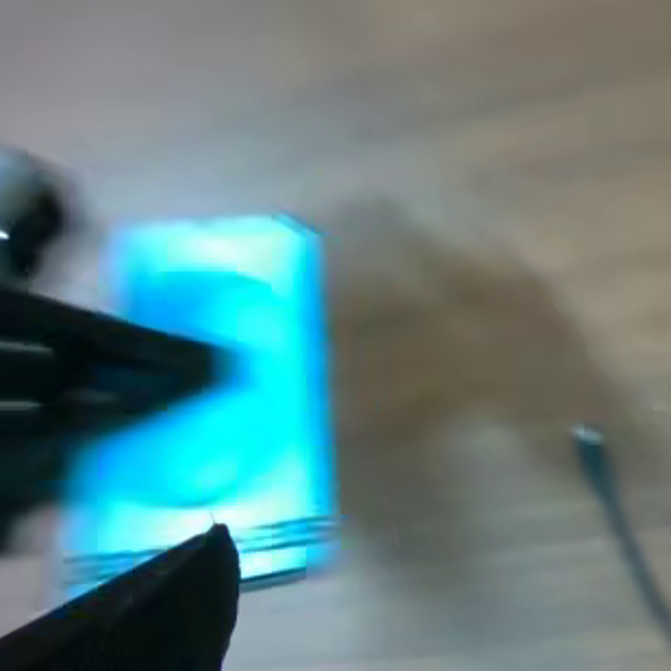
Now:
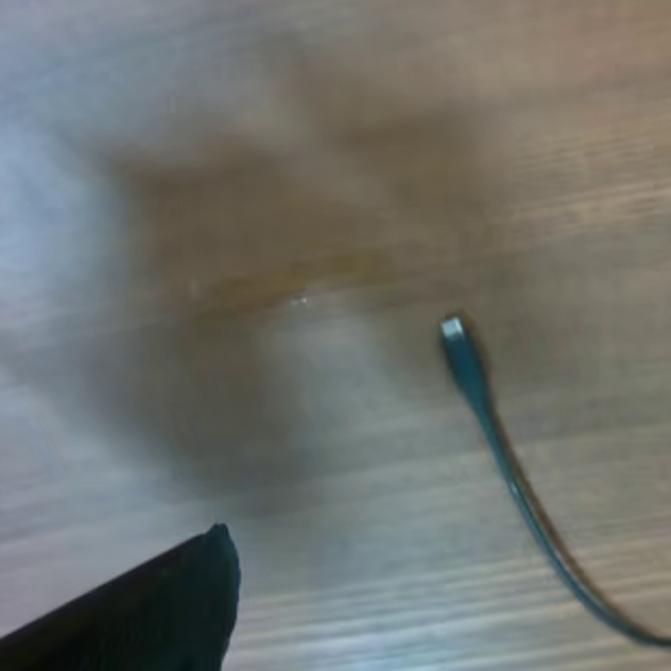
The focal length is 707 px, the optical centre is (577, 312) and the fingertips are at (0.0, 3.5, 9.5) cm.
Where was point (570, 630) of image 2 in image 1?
out of view
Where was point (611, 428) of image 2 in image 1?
out of view
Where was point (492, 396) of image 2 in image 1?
[618, 492]
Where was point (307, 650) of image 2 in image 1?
out of view
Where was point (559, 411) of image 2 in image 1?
out of view
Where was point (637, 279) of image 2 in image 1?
out of view
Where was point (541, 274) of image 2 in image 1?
[657, 393]
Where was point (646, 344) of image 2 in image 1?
out of view
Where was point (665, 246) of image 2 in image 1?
out of view
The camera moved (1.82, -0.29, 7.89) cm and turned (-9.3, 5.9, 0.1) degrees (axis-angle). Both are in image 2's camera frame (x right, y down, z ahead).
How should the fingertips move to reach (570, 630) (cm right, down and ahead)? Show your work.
Match in image 1: out of view, so can't triangulate
Estimated depth: about 29.3 cm
Right of the camera = (x - centre x) * depth / focal length = (570 - 577) * 29.3 / 707 = -0.3 cm
Down from the camera = (y - centre y) * depth / focal length = (630 - 312) * 29.3 / 707 = 13.2 cm
Offset = (right, down, depth) - fingertips = (-0.3, 13.2, 29.3) - (0.0, 3.5, 9.5) = (-0.3, 9.7, 19.8) cm
Is that point where the fingertips would close? no
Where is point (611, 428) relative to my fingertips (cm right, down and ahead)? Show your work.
Match in image 1: out of view, so can't triangulate
Estimated depth: about 28.7 cm
Right of the camera = (x - centre x) * depth / focal length = (611 - 577) * 28.7 / 707 = 1.4 cm
Down from the camera = (y - centre y) * depth / focal length = (428 - 312) * 28.7 / 707 = 4.7 cm
Offset = (right, down, depth) - fingertips = (1.4, 4.7, 28.7) - (0.0, 3.5, 9.5) = (1.4, 1.2, 19.2) cm
Is that point where the fingertips would close? no
